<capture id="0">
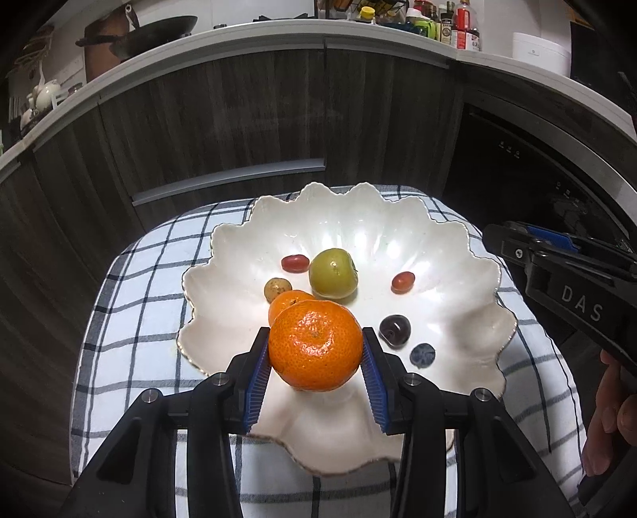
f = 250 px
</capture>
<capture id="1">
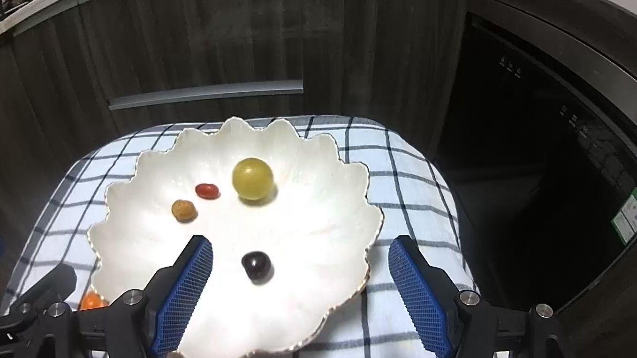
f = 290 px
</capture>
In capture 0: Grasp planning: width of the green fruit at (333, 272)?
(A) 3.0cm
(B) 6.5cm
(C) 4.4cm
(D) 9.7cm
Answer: (C)
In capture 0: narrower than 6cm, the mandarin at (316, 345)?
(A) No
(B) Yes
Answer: (B)
